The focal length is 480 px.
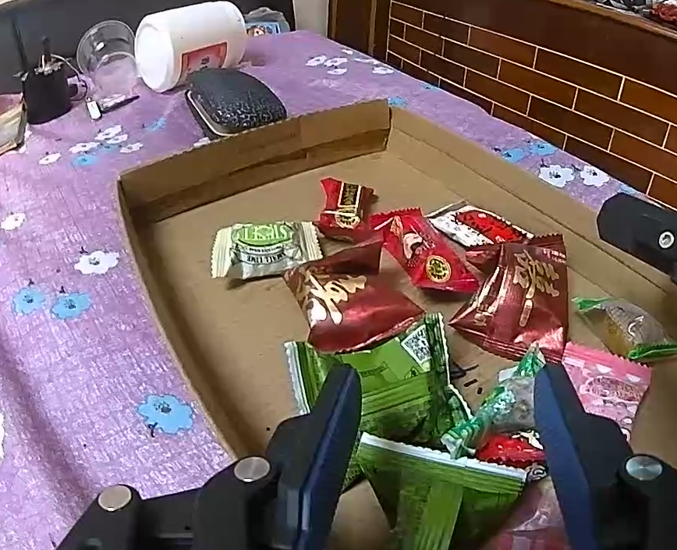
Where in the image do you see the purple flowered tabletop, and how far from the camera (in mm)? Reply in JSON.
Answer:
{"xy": [62, 349], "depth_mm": 206}

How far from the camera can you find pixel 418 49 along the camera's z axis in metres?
1.171

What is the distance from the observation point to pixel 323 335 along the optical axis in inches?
7.26

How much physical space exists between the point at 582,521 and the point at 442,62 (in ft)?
3.912

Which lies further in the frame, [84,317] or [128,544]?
[84,317]

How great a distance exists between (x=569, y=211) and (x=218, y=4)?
0.444 meters

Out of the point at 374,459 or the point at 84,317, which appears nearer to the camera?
the point at 374,459

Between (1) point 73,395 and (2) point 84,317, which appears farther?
(2) point 84,317

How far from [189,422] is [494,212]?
212 mm

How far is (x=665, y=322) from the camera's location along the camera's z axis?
8.02 inches

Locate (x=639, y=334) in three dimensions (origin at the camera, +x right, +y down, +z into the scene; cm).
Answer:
(13.1, 2.8, 18.1)

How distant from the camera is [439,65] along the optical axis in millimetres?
1109

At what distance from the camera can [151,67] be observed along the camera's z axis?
1.500 feet

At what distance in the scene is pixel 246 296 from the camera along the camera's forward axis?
23.3cm

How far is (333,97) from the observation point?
429mm

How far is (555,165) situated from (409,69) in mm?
1048

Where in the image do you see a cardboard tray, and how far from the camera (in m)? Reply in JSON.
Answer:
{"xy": [264, 162], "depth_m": 0.311}

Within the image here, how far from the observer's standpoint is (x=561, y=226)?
246 millimetres

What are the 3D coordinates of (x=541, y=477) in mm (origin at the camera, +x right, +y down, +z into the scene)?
(65, 69, 141)
